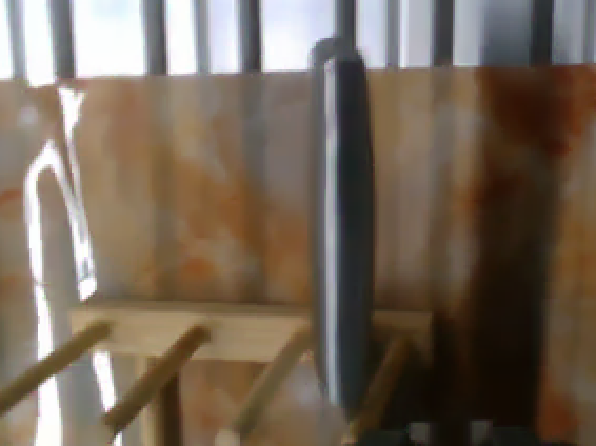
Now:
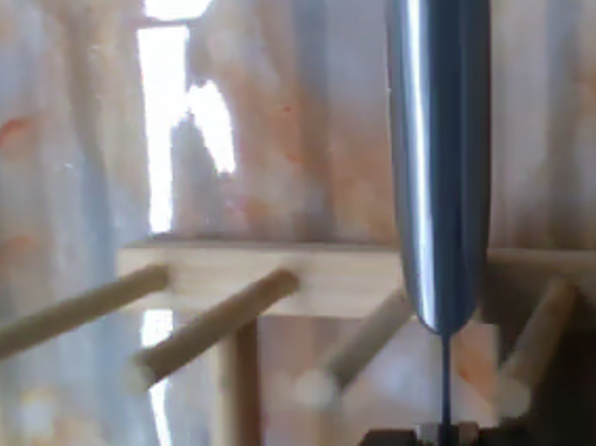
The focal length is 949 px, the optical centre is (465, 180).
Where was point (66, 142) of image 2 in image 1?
[54, 208]
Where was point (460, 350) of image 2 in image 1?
hidden
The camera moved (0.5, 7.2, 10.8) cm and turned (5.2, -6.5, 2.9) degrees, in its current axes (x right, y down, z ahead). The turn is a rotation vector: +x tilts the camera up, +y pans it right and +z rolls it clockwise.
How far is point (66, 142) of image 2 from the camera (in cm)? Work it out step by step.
Same point in image 1: (54, 208)
Lens distortion: small
With the camera's turn undone = (54, 208) rotated by (-5.2, 6.5, -2.9) degrees = (178, 309)
Disparity in y = 309 - 142 = 167 px
Pixels from centre = 309 - 180 = 129 px
Depth = (focal length * move down - pixels from centre * move ahead) / disparity = (949 * 7.2 - 129 * 10.8) / 167 = (6832.8 - 1393.2) / 167 = 5439.6 / 167 = 32.6 cm
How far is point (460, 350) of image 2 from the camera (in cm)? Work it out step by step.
Same point in image 1: hidden, so can't triangulate
Depth ~ 29.2 cm
